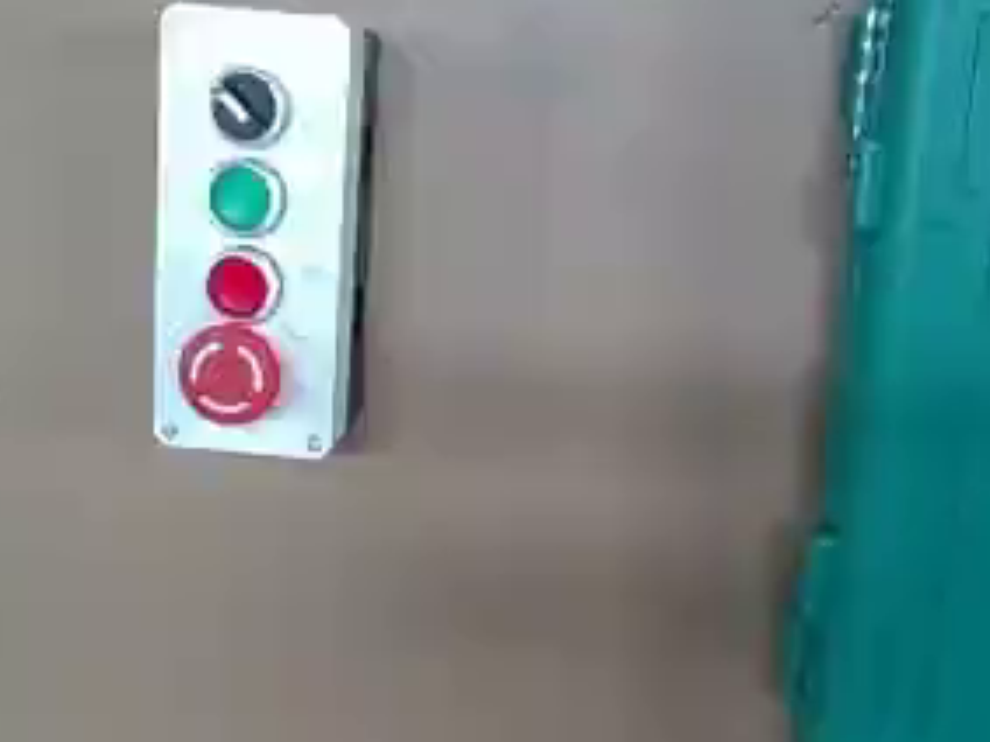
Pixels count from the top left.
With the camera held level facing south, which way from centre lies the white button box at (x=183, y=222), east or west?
east
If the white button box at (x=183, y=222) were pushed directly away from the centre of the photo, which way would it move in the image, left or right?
left
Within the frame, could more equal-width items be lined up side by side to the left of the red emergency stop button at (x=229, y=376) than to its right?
no
